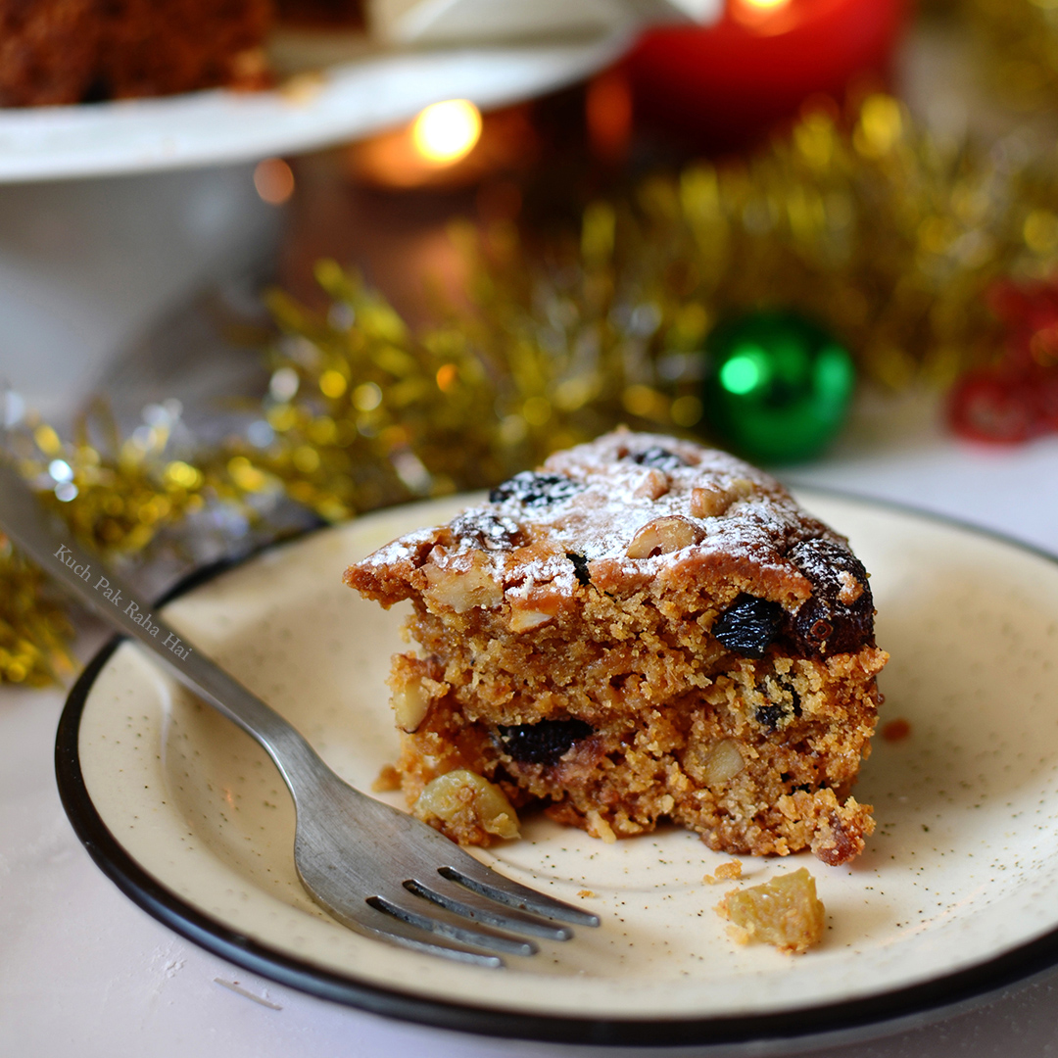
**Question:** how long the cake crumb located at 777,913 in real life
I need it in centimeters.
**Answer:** 1.7 cm

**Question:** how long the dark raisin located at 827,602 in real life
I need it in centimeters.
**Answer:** 1.9 cm

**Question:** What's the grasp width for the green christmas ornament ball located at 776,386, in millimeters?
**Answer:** 39 mm

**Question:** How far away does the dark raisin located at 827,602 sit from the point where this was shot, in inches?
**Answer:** 11.7 in

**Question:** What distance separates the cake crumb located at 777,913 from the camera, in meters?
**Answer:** 0.283 m

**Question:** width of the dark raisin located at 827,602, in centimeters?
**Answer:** 1.2 cm

